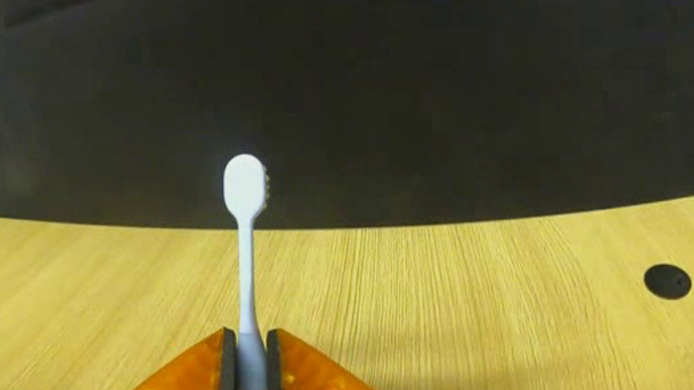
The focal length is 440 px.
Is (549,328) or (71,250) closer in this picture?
(549,328)

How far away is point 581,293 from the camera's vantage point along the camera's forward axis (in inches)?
13.07

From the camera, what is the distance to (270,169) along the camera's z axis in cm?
41.3

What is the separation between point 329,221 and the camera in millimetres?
458

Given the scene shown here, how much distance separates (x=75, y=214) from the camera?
495mm

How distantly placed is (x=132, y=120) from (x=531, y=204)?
1.384 ft

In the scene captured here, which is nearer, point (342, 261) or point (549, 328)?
point (549, 328)

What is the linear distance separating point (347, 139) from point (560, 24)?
0.729ft

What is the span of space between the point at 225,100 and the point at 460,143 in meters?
0.22

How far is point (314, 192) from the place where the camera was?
0.43m

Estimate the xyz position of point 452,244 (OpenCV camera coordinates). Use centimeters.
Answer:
(11.0, 5.8, 42.6)

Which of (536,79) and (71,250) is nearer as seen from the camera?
(536,79)

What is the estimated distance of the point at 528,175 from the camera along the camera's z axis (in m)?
0.39

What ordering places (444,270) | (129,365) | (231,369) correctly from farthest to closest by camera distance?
(444,270)
(129,365)
(231,369)

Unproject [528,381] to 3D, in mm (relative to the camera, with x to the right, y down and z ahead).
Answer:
(140, 153, 264)

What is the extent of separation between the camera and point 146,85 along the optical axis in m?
0.35

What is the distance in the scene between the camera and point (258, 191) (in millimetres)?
187

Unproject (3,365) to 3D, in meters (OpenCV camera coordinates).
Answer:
(-0.310, 0.203, 0.280)

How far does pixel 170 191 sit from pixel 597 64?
458 mm

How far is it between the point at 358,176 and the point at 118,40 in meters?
0.27

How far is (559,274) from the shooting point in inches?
14.20

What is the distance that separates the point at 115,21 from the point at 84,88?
0.10 metres

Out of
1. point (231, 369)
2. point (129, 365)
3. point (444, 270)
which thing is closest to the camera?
point (231, 369)
